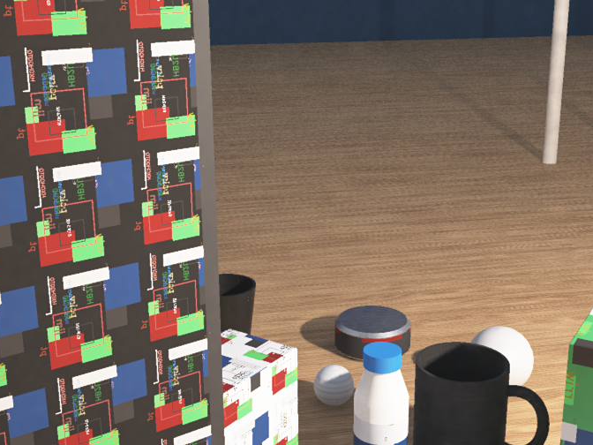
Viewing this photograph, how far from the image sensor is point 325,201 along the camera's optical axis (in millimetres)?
1568

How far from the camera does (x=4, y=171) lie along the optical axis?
39.3 centimetres

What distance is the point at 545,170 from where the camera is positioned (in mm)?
1768

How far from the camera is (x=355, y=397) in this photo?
0.700m

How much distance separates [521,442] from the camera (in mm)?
804

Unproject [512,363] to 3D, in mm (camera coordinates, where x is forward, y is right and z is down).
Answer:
(859, 210, 137)

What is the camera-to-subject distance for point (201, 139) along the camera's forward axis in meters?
0.448

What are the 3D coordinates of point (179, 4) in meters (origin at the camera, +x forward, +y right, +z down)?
(0.423, -0.056, -0.104)

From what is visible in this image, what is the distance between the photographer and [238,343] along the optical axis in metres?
0.653

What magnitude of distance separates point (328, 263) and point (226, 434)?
68.6 centimetres

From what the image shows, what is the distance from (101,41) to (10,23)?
0.042 meters

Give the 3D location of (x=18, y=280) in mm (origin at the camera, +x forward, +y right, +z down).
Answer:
(409, -128, 27)

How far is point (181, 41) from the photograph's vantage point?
0.428 metres

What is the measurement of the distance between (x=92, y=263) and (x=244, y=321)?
53.6 centimetres

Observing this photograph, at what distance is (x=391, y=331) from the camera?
0.956 metres
